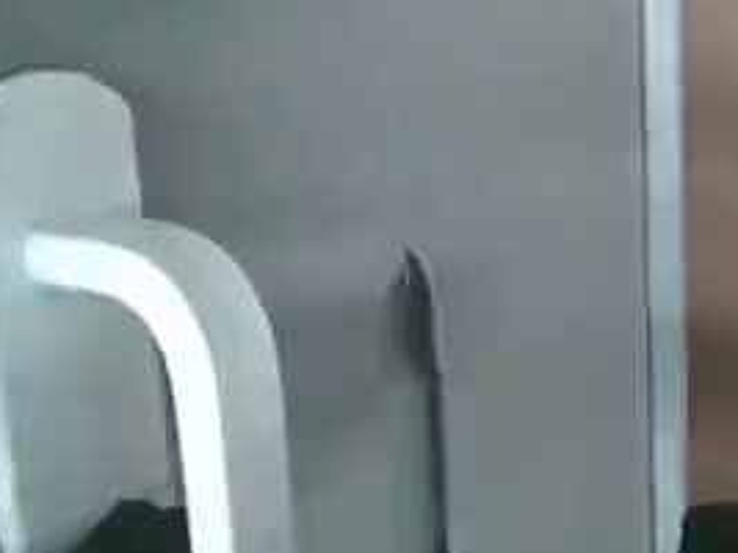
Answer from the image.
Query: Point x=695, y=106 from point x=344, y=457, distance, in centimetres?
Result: 19.4 centimetres.
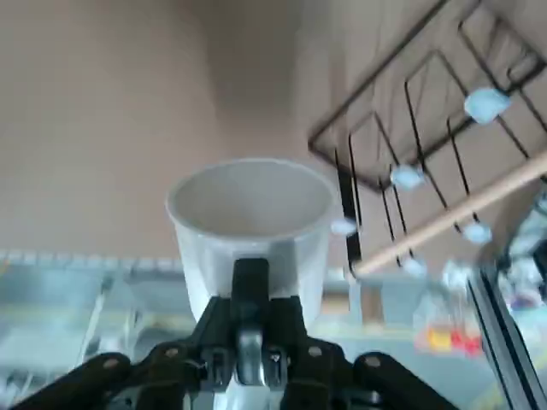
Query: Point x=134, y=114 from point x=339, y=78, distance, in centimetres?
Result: 26.5 centimetres.
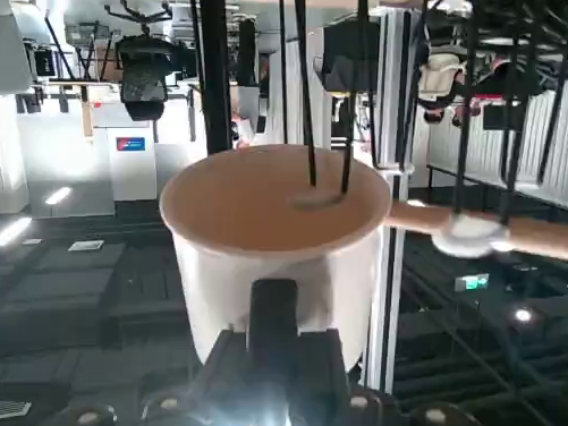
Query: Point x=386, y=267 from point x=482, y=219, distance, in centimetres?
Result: 49.7 centimetres.
